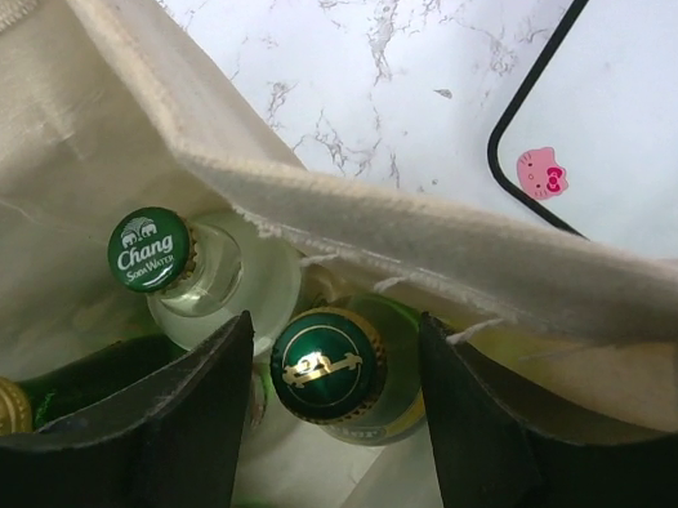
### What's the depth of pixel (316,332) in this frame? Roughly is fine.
5 in.

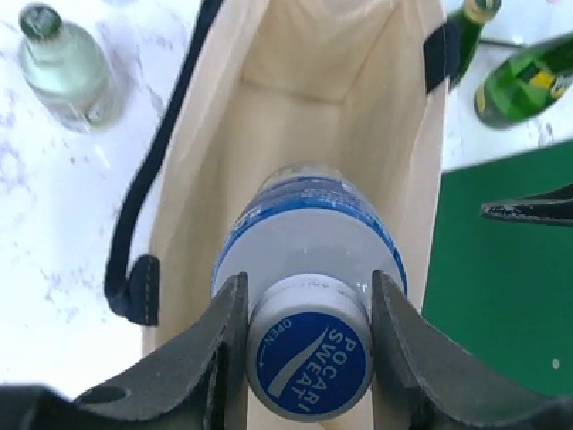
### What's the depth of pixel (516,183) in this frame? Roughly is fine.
24 in.

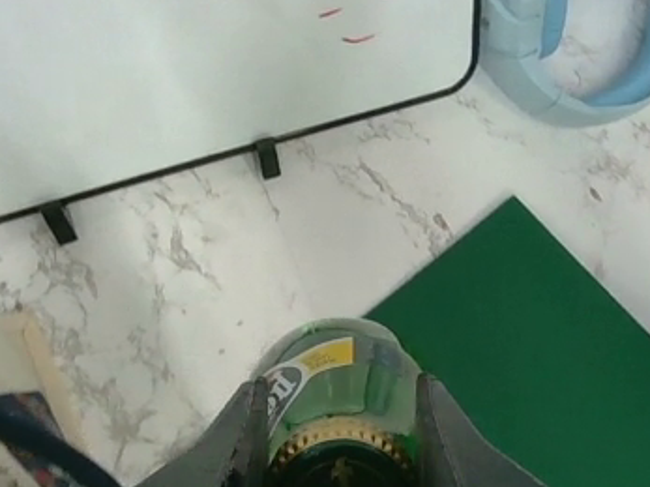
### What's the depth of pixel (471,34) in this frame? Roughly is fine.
20 in.

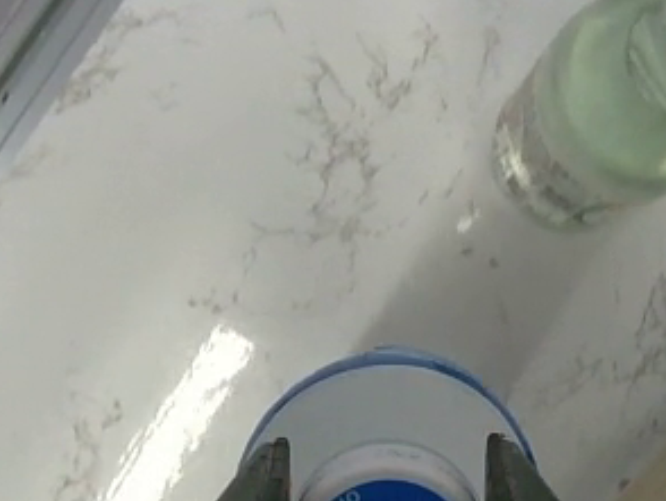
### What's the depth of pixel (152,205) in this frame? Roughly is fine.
15 in.

